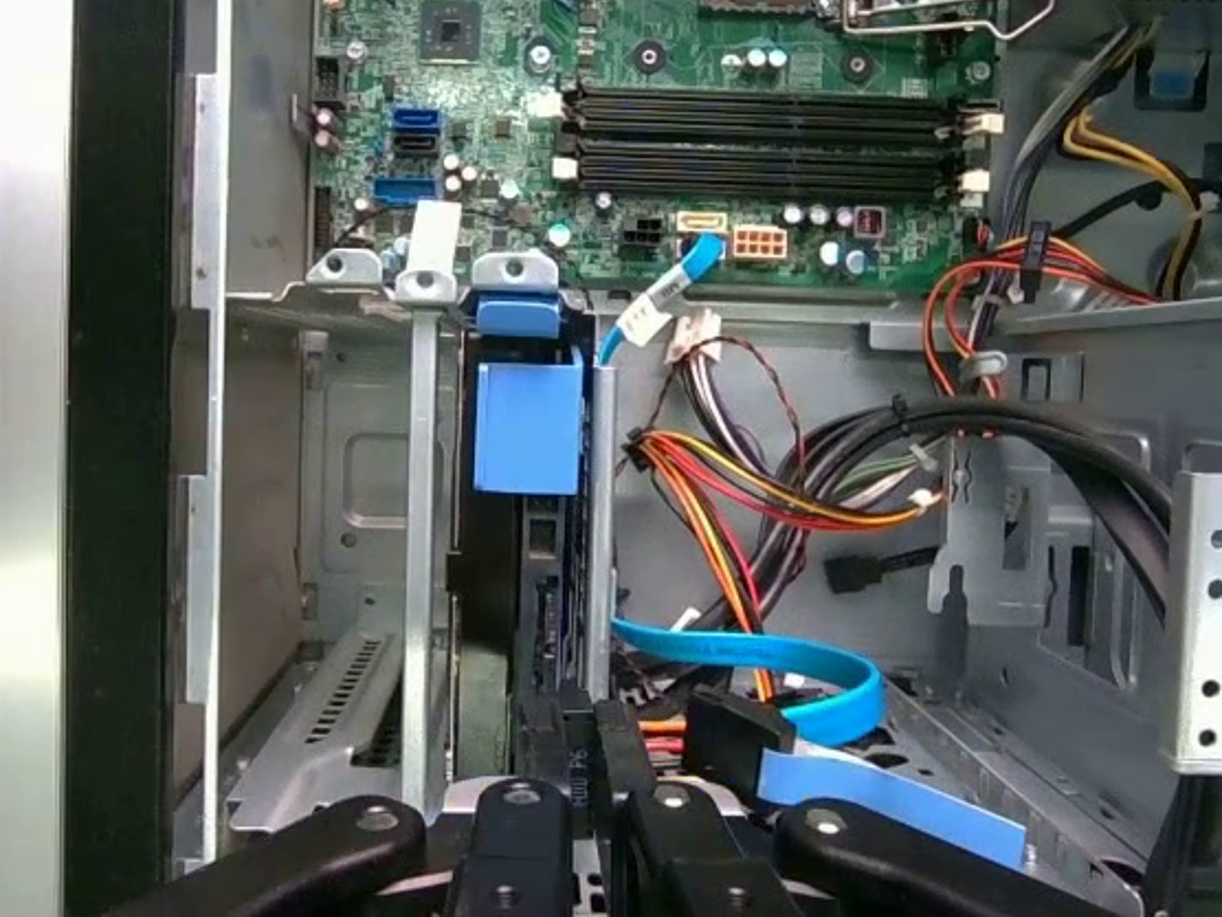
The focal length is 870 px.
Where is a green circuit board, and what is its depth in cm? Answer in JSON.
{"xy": [438, 27], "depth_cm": 31.0}
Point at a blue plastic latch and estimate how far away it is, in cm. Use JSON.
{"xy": [530, 401], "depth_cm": 17.5}
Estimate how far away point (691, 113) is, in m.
0.305
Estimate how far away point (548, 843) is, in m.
0.095
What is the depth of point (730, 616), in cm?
26.1
